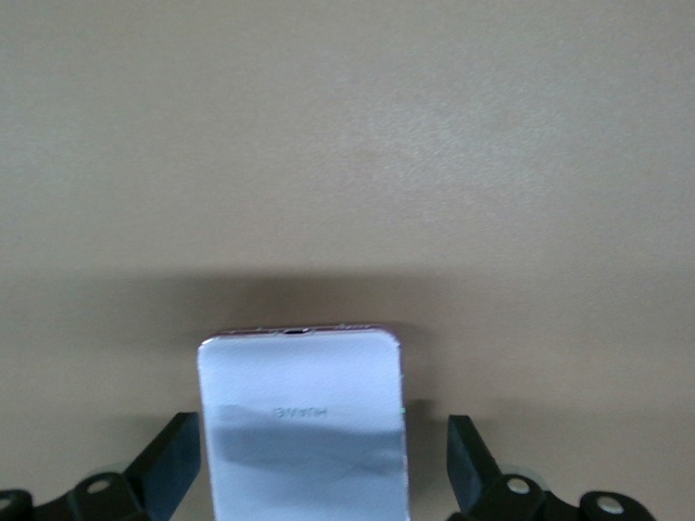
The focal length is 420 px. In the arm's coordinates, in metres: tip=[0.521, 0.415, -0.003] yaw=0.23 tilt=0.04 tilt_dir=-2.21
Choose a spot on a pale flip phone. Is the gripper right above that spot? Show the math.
Pale flip phone: pixel (303, 423)
Going straight down, the gripper lands at: (324, 424)
Gap right in the picture ~ -0.004 m
Gap up in the picture ~ 0.012 m
Picture right, in the arm's axes = (cos(yaw), sin(yaw)) = (cos(0.23), sin(0.23)) = (0.974, 0.228)
Picture up, in the arm's axes = (-sin(yaw), cos(yaw)) = (-0.228, 0.974)
Move = gap right * picture right + gap up * picture up = -0.004 * (0.974, 0.228) + 0.012 * (-0.228, 0.974) = (-0.007, 0.011) m
New position = tip + move = (0.521, 0.415) + (-0.007, 0.011) = (0.514, 0.426) m
Length of the move = sqrt((-0.007)**2 + 0.011**2) = 0.013 m
Lined up (within 0.02 m)? 0.013 < 0.02, so yes
